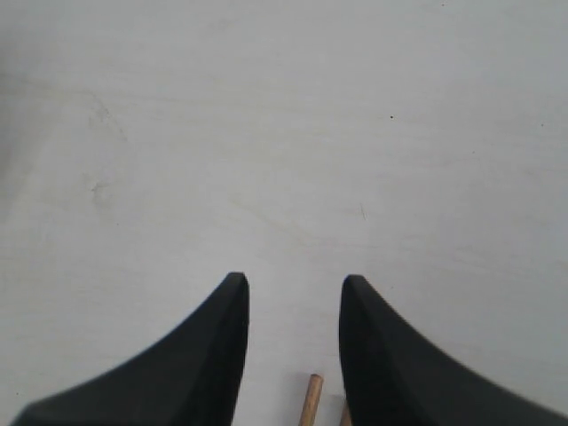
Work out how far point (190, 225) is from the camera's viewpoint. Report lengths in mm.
280 mm or so.

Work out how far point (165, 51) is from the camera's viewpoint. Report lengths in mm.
331 mm or so.

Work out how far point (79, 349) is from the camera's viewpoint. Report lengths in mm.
259 mm or so.

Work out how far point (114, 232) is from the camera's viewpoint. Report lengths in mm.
283 mm or so.

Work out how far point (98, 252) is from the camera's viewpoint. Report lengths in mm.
279 mm or so.

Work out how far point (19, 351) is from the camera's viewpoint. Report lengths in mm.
262 mm or so.

